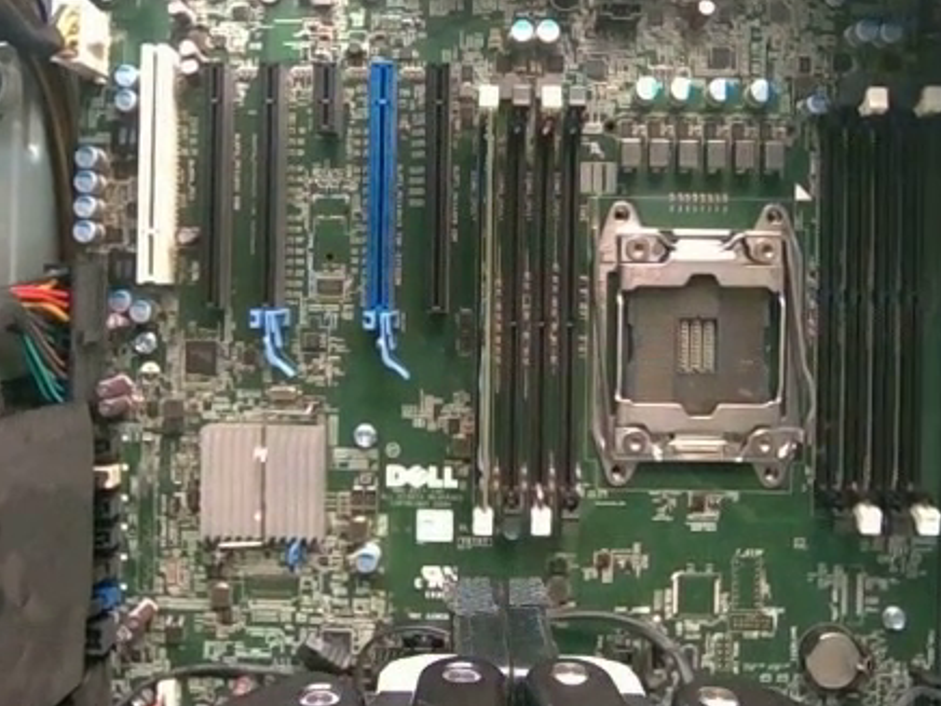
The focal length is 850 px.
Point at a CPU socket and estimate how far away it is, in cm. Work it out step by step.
Pixel: (689, 320)
Edges: (695, 463), (701, 232)
Apparent size = sqrt((701 - 695)^2 + (463 - 232)^2) = 231 px
Physical size: about 8.4 cm
Distance = focal length * physical size / apparent size = 850 * 8.4 / 231 = 30.9 cm
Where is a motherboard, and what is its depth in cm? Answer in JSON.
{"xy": [527, 262], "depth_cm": 31.2}
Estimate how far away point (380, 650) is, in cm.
30.7
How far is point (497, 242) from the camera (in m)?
0.313
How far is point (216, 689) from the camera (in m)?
0.316
